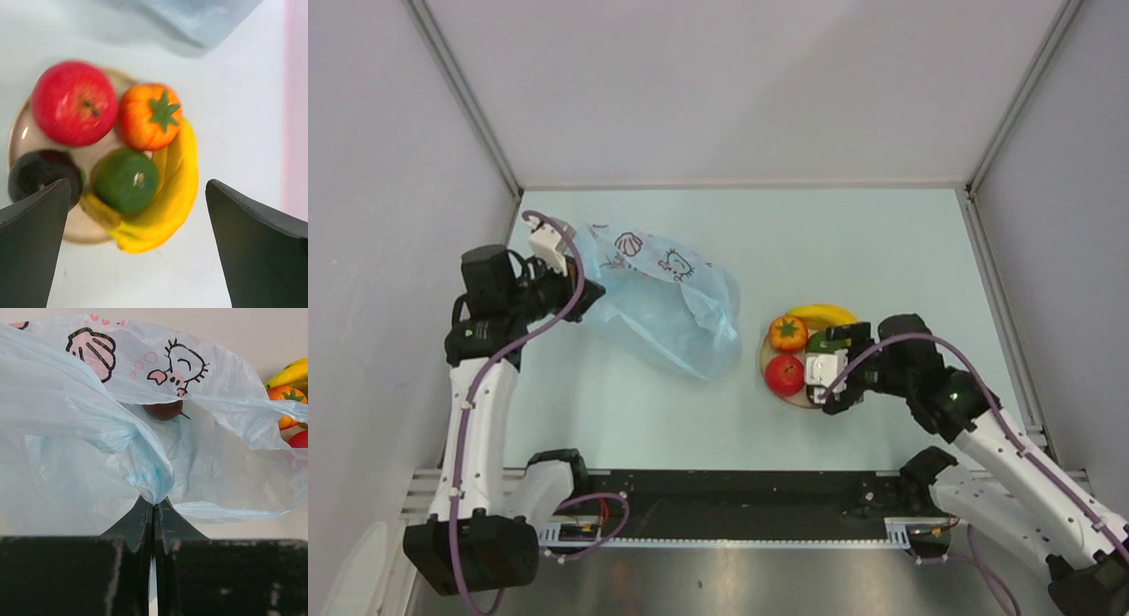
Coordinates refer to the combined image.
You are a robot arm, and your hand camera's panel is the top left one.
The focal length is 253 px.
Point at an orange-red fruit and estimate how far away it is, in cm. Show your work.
Location: (149, 116)
Endpoints: (150, 83), (150, 151)
Span in pixels = 151 − 83 = 68 px
Physical span ≈ 7.1 cm
Distance from the camera = focal length × physical span ÷ span in pixels = 253 × 7.1 ÷ 68 = 26.4 cm
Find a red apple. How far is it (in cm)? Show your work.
Location: (74, 102)
Endpoints: (53, 66), (95, 142)
Span in pixels = √((95 − 53)² + (142 − 66)²) = 87 px
Physical span ≈ 7.1 cm
Distance from the camera = focal length × physical span ÷ span in pixels = 253 × 7.1 ÷ 87 = 20.6 cm
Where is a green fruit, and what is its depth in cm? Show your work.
Location: (125, 181)
Endpoints: (101, 161), (152, 199)
Span in pixels = √((152 − 101)² + (199 − 161)²) = 64 px
Physical span ≈ 6.8 cm
Distance from the camera = focal length × physical span ÷ span in pixels = 253 × 6.8 ÷ 64 = 26.9 cm
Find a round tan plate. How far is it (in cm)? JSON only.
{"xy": [18, 137], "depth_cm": 24.6}
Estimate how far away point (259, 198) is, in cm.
53.0
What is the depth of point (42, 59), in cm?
26.1
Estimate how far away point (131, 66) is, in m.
0.322
